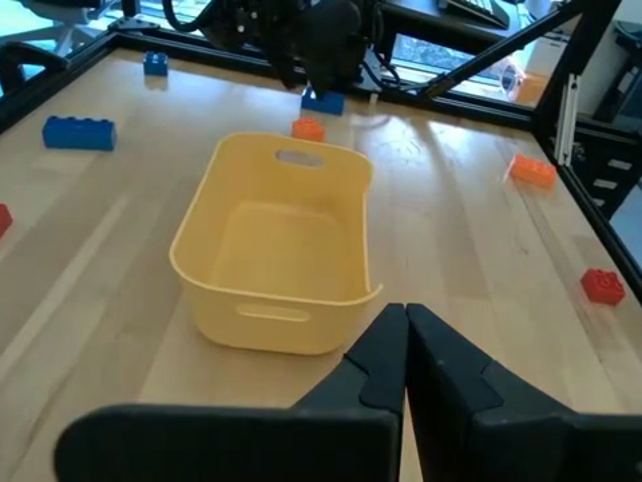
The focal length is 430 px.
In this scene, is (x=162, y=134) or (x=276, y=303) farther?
(x=162, y=134)

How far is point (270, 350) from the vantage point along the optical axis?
0.33 m

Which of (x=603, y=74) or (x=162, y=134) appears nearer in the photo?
(x=162, y=134)

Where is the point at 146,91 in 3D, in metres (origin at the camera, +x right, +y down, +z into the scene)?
(-0.244, -0.210, 0.635)

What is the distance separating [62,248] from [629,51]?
3.22 m

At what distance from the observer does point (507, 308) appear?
1.377 feet

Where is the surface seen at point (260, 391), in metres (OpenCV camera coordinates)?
(-0.043, 0.109, 0.318)

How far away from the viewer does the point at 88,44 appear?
673mm

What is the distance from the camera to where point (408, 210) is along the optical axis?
0.52 m

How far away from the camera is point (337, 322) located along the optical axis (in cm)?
30.2

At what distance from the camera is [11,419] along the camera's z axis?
0.922 feet

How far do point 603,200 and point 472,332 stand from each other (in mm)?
661

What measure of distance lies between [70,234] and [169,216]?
0.09 m

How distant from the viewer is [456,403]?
0.06 m

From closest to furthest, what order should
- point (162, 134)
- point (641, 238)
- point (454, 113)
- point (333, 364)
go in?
point (333, 364) < point (162, 134) < point (454, 113) < point (641, 238)

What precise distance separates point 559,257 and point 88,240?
501 mm

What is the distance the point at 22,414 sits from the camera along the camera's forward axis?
0.28m

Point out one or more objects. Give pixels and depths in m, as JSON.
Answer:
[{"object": "bin", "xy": [280, 255], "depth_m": 0.422}]
